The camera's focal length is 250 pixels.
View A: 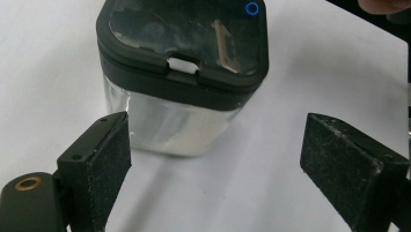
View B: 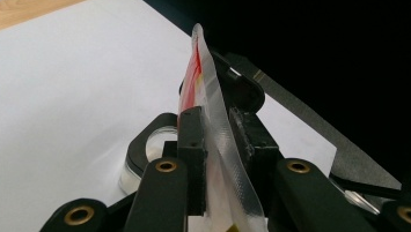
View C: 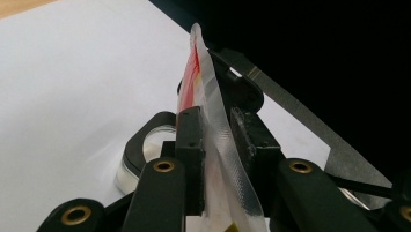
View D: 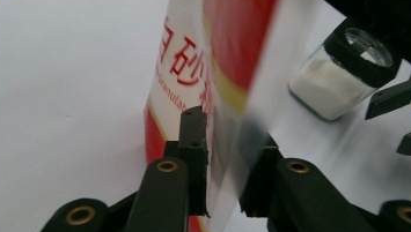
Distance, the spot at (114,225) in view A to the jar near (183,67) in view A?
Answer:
Approximately 0.098 m
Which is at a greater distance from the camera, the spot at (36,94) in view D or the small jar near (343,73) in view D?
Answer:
The small jar near (343,73) in view D
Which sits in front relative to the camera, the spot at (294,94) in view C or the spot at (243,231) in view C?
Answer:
The spot at (243,231) in view C
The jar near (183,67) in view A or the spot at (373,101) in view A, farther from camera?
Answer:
The spot at (373,101) in view A
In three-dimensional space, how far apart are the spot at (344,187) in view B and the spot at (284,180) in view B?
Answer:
Approximately 1.503 m
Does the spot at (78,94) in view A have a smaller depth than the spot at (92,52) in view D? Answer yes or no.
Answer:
Yes
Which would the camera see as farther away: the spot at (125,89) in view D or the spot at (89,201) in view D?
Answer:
The spot at (125,89) in view D
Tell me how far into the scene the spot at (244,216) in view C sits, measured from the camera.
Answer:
Approximately 0.072 m
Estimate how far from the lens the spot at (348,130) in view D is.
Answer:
Approximately 0.312 m
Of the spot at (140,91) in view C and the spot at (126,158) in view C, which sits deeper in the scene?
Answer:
The spot at (140,91) in view C
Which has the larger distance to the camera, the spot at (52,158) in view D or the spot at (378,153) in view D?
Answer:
The spot at (378,153) in view D
